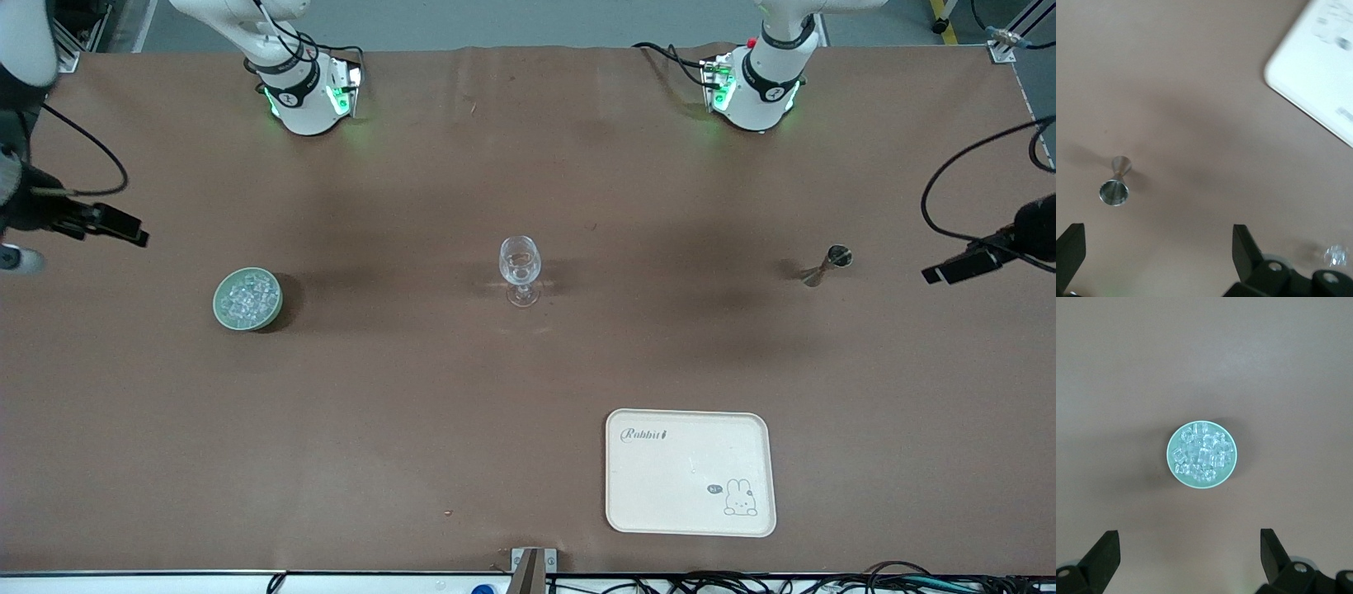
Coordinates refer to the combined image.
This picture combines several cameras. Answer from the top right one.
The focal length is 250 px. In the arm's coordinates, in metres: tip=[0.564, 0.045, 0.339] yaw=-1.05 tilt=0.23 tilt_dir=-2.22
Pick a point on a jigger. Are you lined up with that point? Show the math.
Jigger: pixel (1115, 190)
Where the gripper would land: (1152, 124)
Error right in the picture ≈ -0.067 m
Error up in the picture ≈ -0.089 m
Picture right, in the arm's axes = (cos(yaw), sin(yaw)) = (cos(-1.05), sin(-1.05)) = (0.498, -0.867)
Picture up, in the arm's axes = (-sin(yaw), cos(yaw)) = (0.867, 0.498)
Move = error right × picture right + error up × picture up = -0.067 × (0.498, -0.867) + (-0.089) × (0.867, 0.498) = (-0.111, 0.014) m
Goal = tip + move = (0.564, 0.045) + (-0.111, 0.014) = (0.453, 0.059) m
Distance to move = √((-0.111)² + 0.014²) = 0.112 m
Lined up (within 0.02 m)? 0.112 ≥ 0.02, so no
